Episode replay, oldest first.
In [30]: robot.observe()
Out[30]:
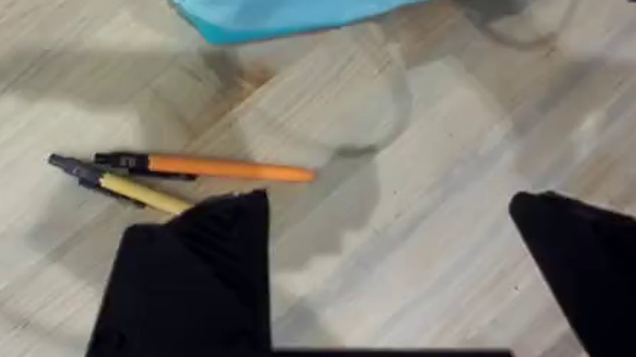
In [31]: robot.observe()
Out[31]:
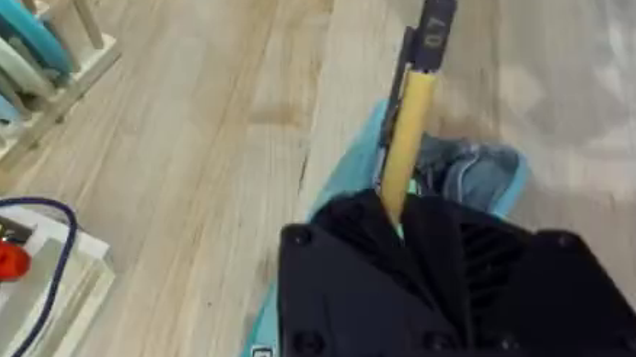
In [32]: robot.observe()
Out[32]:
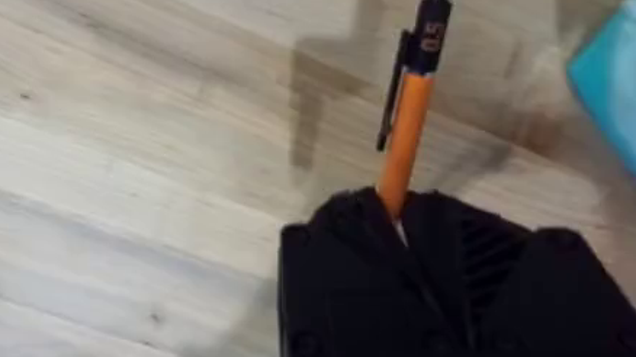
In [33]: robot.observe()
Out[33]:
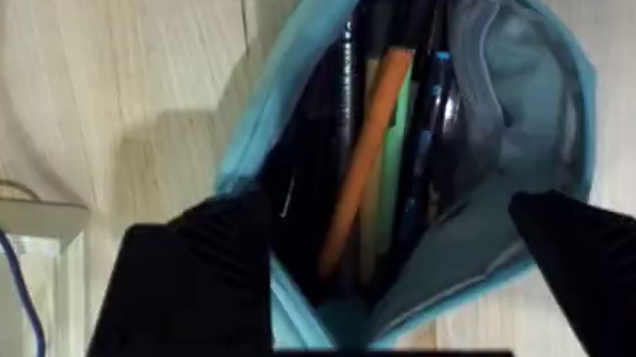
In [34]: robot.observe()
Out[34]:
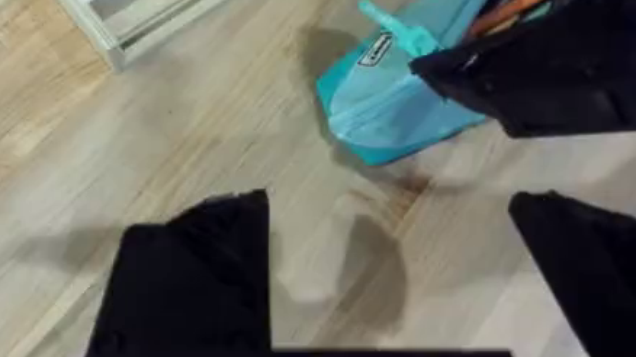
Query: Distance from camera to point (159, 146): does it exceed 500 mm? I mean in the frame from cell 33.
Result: no
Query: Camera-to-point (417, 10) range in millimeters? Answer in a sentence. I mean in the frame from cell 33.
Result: The depth is 222 mm.
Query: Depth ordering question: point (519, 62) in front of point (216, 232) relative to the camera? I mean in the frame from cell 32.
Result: yes
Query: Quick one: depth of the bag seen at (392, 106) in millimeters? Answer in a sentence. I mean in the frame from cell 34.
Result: The camera is 330 mm from the bag seen at (392, 106).
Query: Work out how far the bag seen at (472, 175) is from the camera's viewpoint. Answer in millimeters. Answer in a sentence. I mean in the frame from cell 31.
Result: It's roughly 318 mm from the lens.
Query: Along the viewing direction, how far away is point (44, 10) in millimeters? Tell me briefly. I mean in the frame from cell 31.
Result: 393 mm, roughly.
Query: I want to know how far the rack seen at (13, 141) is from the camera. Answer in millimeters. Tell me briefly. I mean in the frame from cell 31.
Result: Depth: 338 mm.
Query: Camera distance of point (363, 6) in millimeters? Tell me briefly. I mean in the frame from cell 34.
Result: 334 mm, roughly.
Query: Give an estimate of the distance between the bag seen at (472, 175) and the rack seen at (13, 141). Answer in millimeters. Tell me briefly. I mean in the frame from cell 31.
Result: Estimated: 295 mm.
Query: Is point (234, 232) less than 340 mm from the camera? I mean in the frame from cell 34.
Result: yes
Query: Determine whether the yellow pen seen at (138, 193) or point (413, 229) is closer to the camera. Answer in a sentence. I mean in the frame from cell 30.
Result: The nearer one is the yellow pen seen at (138, 193).
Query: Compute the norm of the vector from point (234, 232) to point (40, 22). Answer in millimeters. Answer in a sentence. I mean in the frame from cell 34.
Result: They're about 309 mm apart.
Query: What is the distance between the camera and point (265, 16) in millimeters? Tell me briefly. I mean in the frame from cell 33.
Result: Close to 257 mm.
